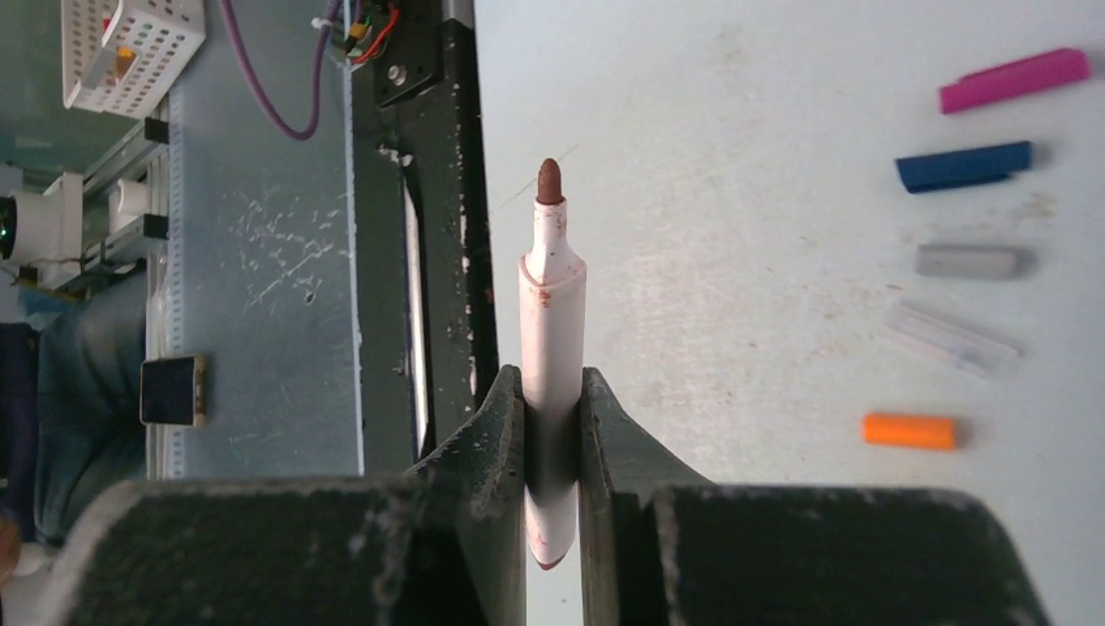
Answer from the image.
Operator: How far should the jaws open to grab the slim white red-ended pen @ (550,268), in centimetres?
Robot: approx. 1.2 cm
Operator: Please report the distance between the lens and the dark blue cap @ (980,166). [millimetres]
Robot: approx. 205 mm
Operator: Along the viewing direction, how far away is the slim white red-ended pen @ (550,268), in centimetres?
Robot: approx. 9.7 cm
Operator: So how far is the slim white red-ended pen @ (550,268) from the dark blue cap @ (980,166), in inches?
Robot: approx. 7.7 in
